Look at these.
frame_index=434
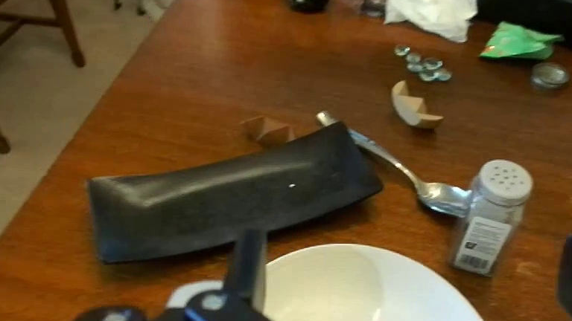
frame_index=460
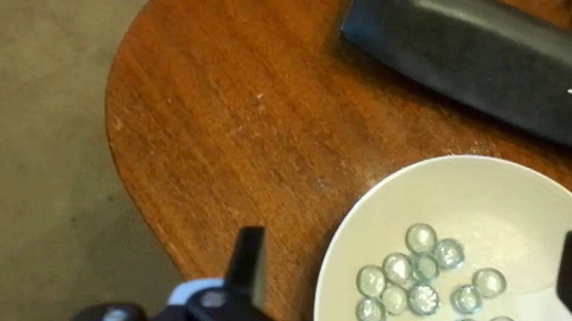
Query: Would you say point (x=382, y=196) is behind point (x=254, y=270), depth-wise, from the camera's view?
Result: yep
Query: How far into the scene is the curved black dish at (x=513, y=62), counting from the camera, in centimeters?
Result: 40.9 centimetres
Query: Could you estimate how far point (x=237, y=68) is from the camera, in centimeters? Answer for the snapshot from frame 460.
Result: 40.9 centimetres
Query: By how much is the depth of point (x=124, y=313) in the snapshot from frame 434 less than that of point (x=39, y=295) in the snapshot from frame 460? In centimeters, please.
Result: 94.3 centimetres
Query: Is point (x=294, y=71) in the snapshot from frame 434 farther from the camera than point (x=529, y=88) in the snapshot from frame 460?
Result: yep
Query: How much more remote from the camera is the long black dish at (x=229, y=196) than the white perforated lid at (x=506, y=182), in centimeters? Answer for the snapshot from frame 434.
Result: 9.3 centimetres
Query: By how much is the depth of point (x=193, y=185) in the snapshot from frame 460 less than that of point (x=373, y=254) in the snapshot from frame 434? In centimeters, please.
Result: 8.7 centimetres
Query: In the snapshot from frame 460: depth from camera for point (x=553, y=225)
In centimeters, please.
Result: 37.1 centimetres
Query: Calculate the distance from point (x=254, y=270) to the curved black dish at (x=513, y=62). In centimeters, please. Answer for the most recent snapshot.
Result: 34.6 centimetres
